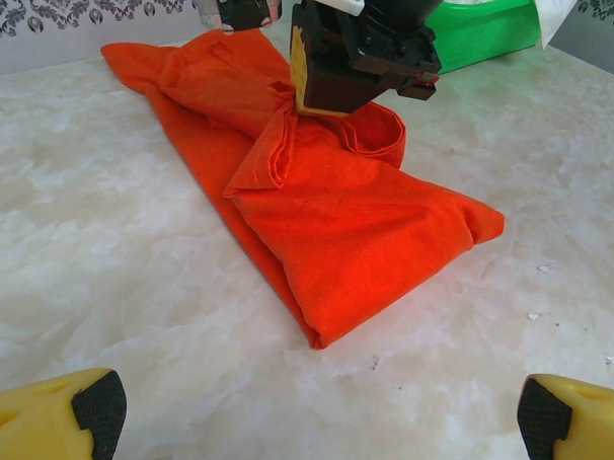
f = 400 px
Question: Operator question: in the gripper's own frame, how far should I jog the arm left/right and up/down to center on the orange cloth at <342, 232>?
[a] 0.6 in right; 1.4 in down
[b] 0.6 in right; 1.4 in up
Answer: a

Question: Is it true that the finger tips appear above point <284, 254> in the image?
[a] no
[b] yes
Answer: a

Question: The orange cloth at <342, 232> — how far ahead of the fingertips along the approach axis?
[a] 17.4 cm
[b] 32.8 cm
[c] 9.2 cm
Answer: a

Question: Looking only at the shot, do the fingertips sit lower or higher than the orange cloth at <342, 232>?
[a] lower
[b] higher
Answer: a

